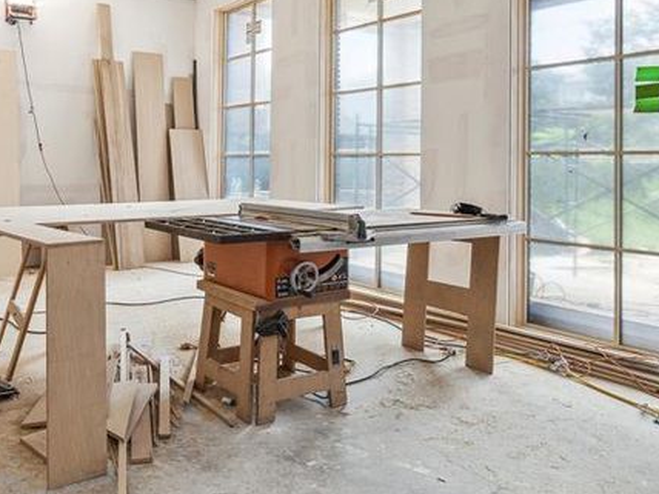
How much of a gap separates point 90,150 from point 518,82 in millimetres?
4057

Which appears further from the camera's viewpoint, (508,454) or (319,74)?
(319,74)

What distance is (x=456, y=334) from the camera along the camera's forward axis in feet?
13.0

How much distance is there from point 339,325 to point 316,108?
2811mm

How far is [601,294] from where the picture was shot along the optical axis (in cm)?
378

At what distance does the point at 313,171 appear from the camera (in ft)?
17.0

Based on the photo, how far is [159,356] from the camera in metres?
3.19

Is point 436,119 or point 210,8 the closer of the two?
point 436,119

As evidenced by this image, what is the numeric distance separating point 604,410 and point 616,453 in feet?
1.48

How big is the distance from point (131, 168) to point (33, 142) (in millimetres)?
996

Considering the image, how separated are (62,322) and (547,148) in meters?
3.04

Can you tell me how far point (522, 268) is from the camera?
404cm

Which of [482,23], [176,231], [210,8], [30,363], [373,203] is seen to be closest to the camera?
[176,231]

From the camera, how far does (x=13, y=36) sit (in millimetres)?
5156

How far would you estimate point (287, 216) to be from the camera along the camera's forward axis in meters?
2.78

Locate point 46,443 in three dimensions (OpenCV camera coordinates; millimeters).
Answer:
(-951, 657, 1959)

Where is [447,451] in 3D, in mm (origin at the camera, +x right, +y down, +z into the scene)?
(409, 749, 2470)

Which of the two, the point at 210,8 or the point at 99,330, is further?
the point at 210,8

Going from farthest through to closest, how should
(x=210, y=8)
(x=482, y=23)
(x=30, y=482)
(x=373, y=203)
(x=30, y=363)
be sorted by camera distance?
(x=210, y=8) → (x=373, y=203) → (x=482, y=23) → (x=30, y=363) → (x=30, y=482)

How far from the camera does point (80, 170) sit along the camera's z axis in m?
5.75

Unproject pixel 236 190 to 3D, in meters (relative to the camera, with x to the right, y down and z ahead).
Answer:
(-1.02, -0.62, 6.30)

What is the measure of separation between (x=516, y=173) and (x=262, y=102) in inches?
110

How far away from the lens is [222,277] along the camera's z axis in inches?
106
